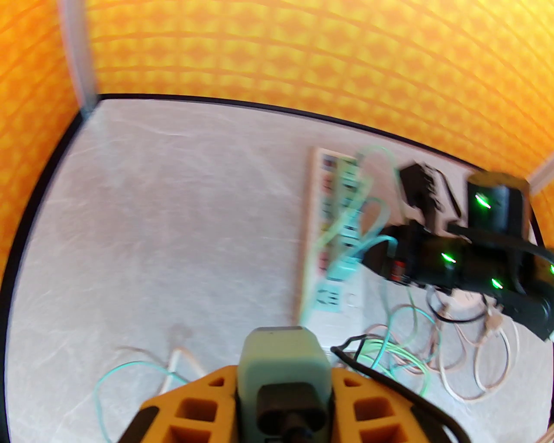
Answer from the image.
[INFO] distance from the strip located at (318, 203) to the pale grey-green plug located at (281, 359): 338 millimetres
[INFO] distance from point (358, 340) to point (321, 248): 124 millimetres
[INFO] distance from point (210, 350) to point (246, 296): 81 millimetres
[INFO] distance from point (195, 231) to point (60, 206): 233 millimetres
